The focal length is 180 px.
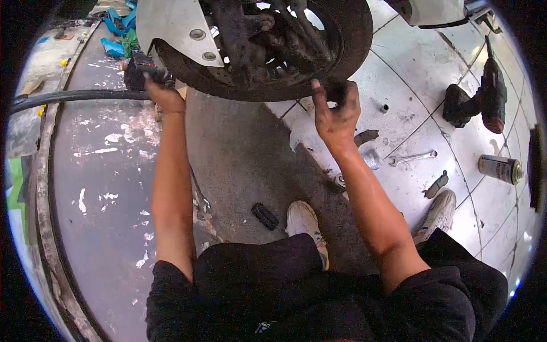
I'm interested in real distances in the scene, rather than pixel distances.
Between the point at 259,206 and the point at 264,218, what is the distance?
0.048 m

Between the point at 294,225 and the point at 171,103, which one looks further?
the point at 294,225

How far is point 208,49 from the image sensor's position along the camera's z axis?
0.607 ft

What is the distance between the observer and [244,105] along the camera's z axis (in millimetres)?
608

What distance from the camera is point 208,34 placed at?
0.513 feet

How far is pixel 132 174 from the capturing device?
60.4 centimetres

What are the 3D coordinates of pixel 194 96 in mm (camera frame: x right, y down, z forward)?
(-379, -345, 725)

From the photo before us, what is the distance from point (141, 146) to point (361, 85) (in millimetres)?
999

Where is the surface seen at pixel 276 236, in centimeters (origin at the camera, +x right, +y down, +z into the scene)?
(0.7, 24.6, 61.7)

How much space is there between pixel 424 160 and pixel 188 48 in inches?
23.57

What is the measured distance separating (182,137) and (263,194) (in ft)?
1.193

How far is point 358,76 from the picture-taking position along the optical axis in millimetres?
426

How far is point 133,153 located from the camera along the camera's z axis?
26.09 inches

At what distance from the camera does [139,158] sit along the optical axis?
2.209 feet

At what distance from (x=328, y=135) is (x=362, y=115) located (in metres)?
0.244

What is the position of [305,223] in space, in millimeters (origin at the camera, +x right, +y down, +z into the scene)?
(94, 165, 507)

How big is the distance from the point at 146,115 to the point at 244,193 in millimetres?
833

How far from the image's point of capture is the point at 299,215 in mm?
521

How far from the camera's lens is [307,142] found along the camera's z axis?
1.703 ft
